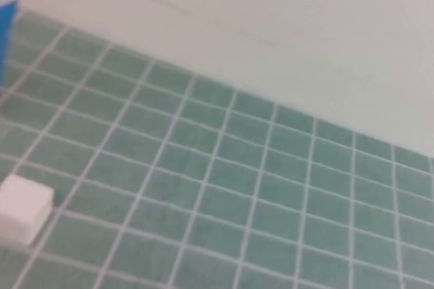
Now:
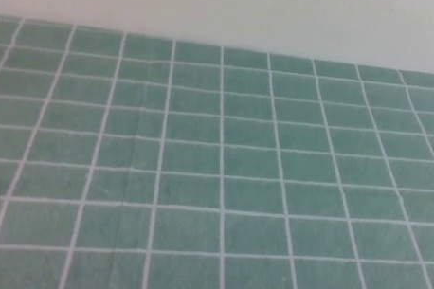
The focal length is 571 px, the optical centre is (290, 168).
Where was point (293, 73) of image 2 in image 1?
[333, 141]
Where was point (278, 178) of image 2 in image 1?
[297, 241]
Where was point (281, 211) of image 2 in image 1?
[293, 274]
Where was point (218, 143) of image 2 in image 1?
[252, 196]
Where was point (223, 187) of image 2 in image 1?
[246, 239]
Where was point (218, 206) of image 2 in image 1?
[238, 256]
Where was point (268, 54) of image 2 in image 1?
[315, 119]
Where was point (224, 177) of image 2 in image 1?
[249, 230]
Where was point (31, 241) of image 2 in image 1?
[73, 255]
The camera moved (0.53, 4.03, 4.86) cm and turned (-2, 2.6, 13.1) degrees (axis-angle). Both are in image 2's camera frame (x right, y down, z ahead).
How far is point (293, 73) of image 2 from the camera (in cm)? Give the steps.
Match in image 1: (333, 141)
Lens distortion: small
Without the rotation = (333, 141) rotated by (2, -2.6, -13.1) degrees = (298, 115)
Parallax in y = 115 − 73 = 42 px
Pixels from centre = 115 − 168 = -53 px
Depth = (focal length × move down − pixels from centre × move ahead) ÷ parallax = (571 × 4.03 − (-53) × 4.86) ÷ 42 = (2301.13 − (-257.58)) ÷ 42 = 2558.71 ÷ 42 = 60.9 cm
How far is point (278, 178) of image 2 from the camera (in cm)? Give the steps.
Match in image 1: (297, 241)
Lens distortion: small
Without the rotation = (297, 241) rotated by (2, -2.6, -13.1) degrees = (285, 220)
Parallax in y = 220 − 178 = 42 px
Pixels from centre = 220 − 168 = 52 px
Depth = (focal length × move down − pixels from centre × move ahead) ÷ parallax = (571 × 4.03 − 52 × 4.86) ÷ 42 = (2301.13 − 252.72) ÷ 42 = 2048.41 ÷ 42 = 48.8 cm
